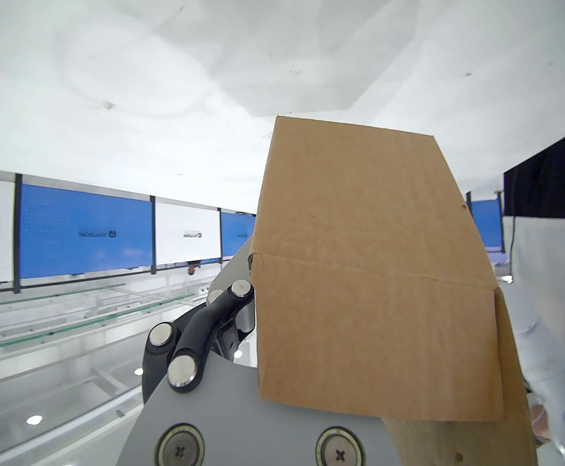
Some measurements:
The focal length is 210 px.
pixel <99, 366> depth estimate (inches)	138.4
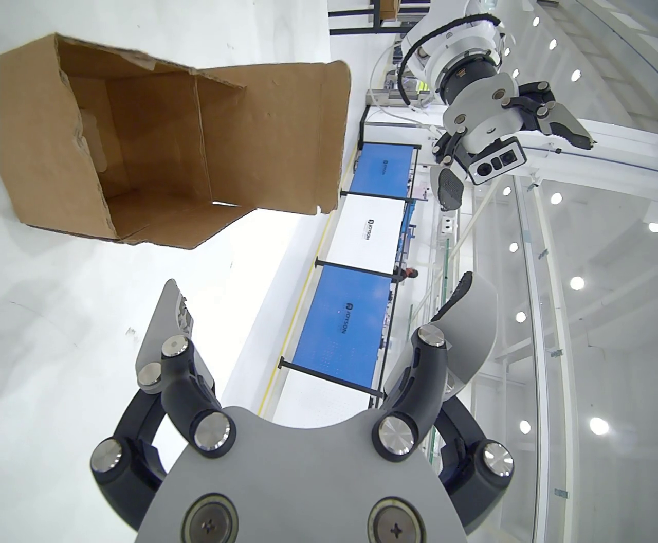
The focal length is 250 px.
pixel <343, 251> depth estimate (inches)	125.6
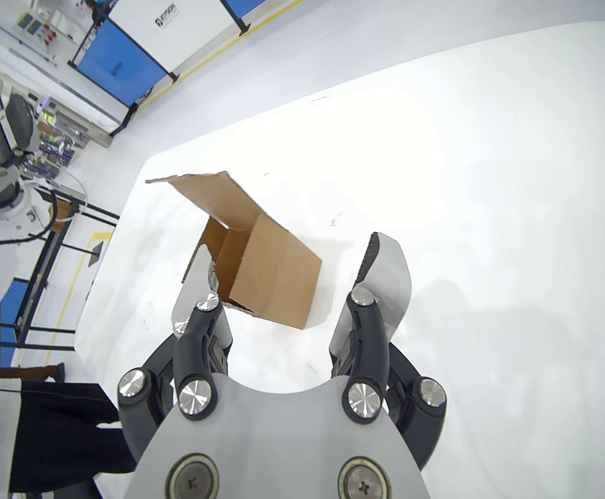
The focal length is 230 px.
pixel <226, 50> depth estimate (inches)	93.8
